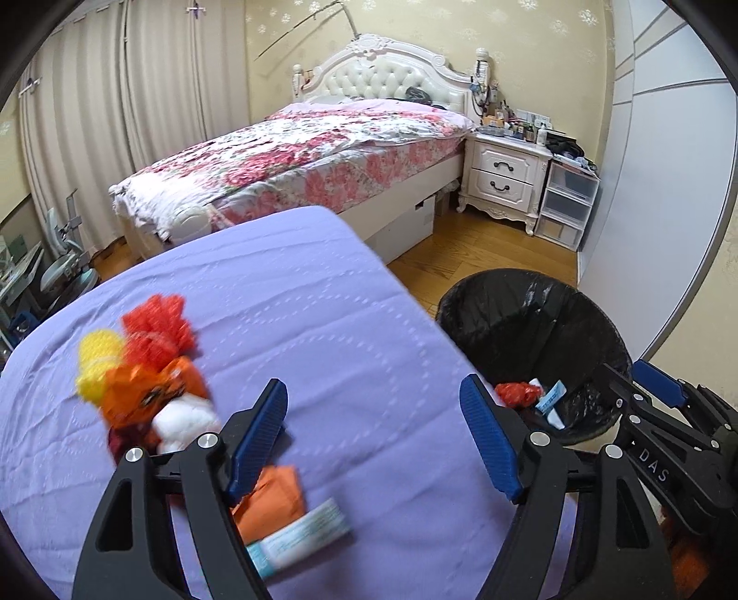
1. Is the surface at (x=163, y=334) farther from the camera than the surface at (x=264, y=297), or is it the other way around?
The surface at (x=264, y=297) is the more distant one.
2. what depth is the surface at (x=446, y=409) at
It's roughly 15.7 centimeters from the lens.
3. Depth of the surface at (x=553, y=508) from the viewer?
Roughly 4.3 centimeters from the viewpoint.
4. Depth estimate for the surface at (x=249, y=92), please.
I'd estimate 218.2 centimeters.
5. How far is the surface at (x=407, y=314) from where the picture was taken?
About 21.4 centimeters.
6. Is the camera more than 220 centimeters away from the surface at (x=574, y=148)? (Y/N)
N.
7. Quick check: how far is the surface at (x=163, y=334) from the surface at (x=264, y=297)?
Best guess: 9.7 centimeters.
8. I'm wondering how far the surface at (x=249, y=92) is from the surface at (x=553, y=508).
Estimated: 351.7 centimeters.
